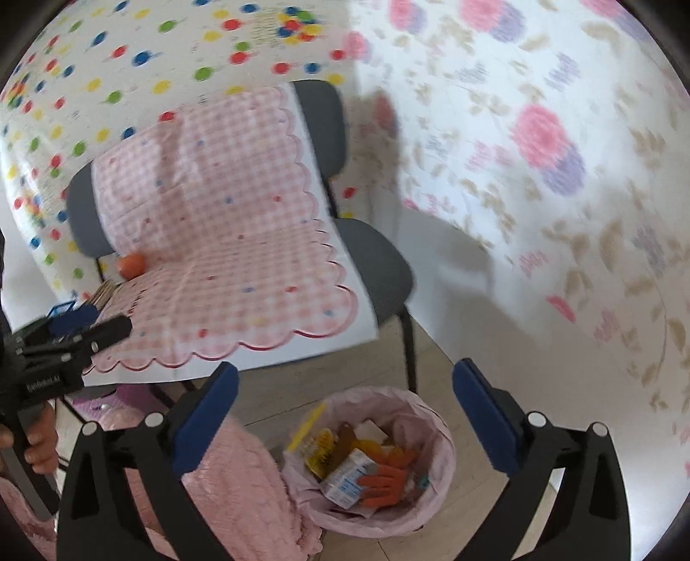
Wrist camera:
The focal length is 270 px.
Estimate the camera's range to the point at [241, 453]. A rough figure will do. Don't use digits. Answer: two hundred fifty-eight millimetres
Distance of the point at [398, 110] from the lens? A rough figure will do. Don't use digits. Answer: five hundred seventy-eight millimetres
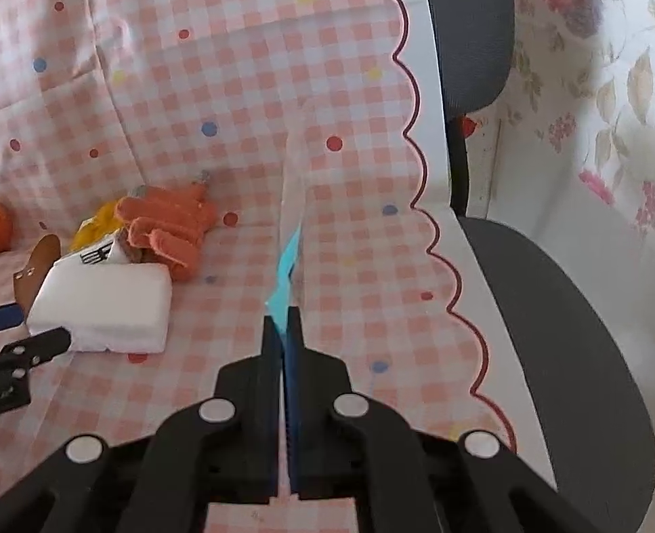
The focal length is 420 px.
Estimate the camera's range to the point at [176, 112]. A rough figure will do. Don't use digits. Answer: three hundred forty-six millimetres
Distance of the point at [309, 362] from the lens? A rough figure will do. Don't use digits. Answer: ninety-seven millimetres
